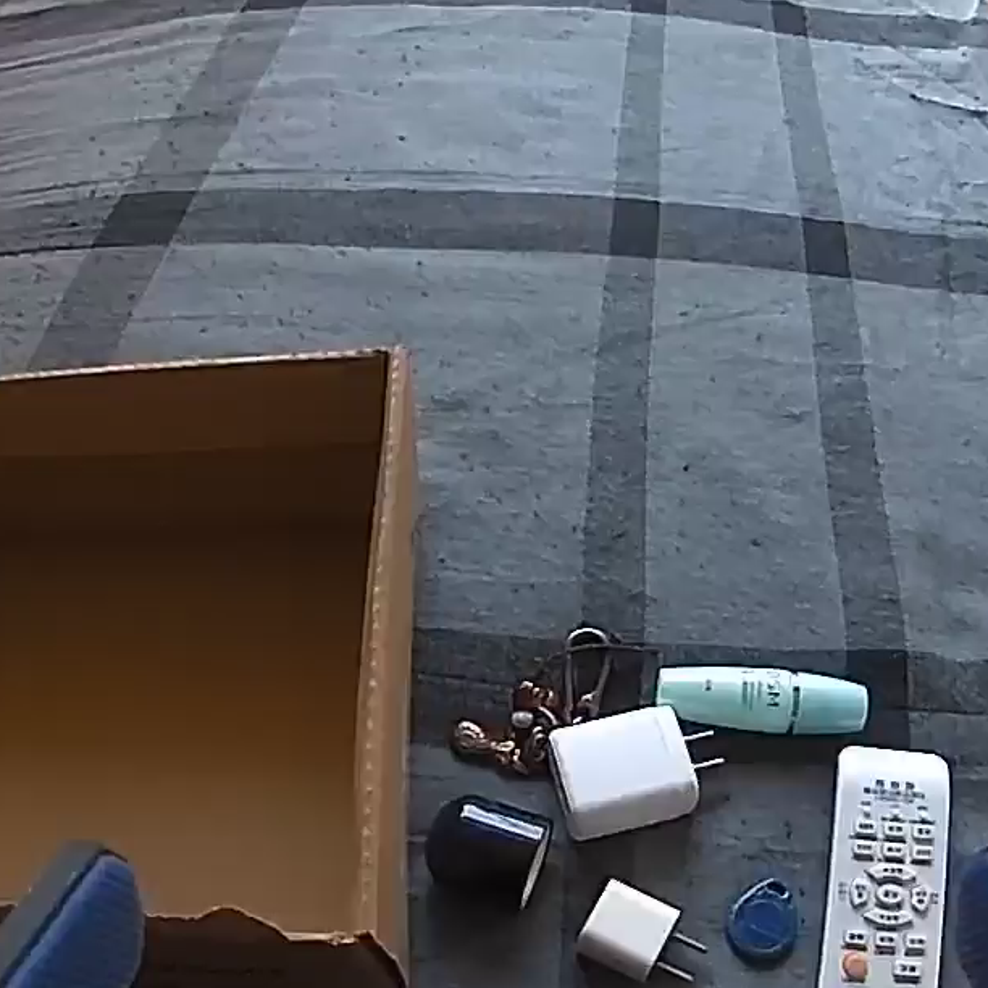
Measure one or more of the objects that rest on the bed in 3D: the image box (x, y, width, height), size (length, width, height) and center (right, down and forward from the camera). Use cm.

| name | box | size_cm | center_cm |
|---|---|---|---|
| white power adapter | [546, 705, 176, 136] | [5.7, 4.3, 1.9] | [5.2, 10.9, 37.3] |
| light blue tube | [655, 667, 215, 69] | [8.5, 2.2, 1.7] | [10.8, 8.5, 38.8] |

